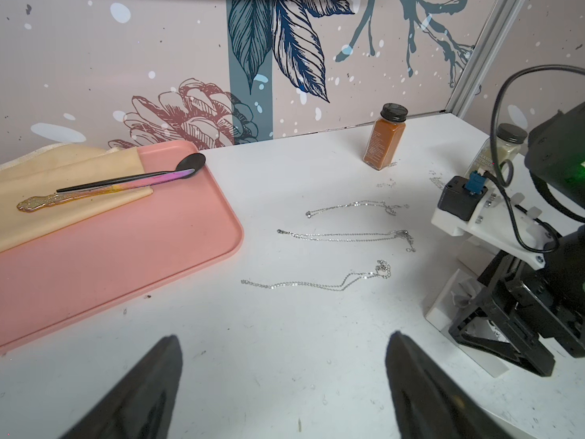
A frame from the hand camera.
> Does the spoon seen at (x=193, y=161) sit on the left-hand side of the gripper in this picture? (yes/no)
yes
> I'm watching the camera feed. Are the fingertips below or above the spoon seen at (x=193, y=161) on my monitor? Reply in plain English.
The fingertips appear below the spoon seen at (x=193, y=161) in the picture.
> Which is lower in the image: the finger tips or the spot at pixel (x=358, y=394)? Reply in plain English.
The spot at pixel (x=358, y=394) is lower in the image.
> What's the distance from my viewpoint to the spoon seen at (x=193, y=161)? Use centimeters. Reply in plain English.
The spoon seen at (x=193, y=161) is at a depth of 44.2 centimeters.
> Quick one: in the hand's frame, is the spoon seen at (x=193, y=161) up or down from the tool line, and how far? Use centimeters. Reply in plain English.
The up/down move of the end effector in its own frame that lines it up with the spoon seen at (x=193, y=161) is 6.5 centimeters down.
